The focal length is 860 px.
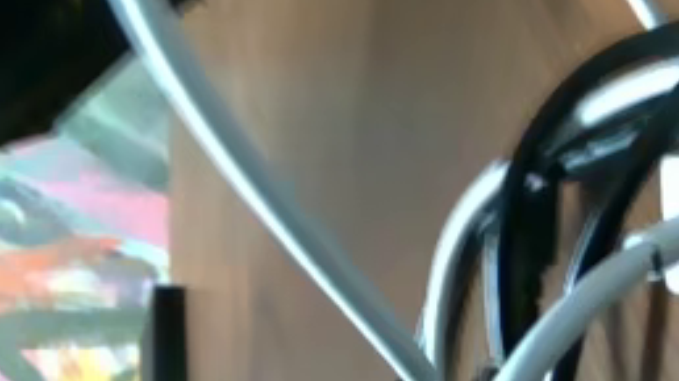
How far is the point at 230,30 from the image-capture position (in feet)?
1.72

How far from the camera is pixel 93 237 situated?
1.11 metres

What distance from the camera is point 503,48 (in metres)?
0.18

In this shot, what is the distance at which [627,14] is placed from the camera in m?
0.14

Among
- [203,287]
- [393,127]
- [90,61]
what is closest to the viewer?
[90,61]

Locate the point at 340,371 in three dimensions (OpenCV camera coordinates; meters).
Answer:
(0.001, 0.054, 0.259)

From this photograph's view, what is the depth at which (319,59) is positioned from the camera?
31.6 centimetres

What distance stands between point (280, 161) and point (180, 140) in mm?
375

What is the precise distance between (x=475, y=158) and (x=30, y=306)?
110.9 cm

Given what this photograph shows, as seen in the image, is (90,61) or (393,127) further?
(393,127)

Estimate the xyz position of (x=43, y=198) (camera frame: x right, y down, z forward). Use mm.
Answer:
(-350, 8, 1064)

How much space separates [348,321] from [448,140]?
80 millimetres

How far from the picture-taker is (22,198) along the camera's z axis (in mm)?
1062

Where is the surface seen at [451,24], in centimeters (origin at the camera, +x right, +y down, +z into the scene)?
(2.7, -4.0, 20.4)

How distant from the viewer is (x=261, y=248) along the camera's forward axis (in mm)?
377

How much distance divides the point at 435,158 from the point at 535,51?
0.05 m

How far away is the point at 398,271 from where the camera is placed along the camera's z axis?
22.2 cm

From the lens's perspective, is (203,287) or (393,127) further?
(203,287)

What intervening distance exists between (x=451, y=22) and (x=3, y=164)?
0.92 metres

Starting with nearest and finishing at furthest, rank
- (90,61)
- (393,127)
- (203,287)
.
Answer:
(90,61)
(393,127)
(203,287)

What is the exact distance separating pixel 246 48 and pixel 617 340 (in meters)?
0.36

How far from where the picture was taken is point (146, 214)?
3.600 ft
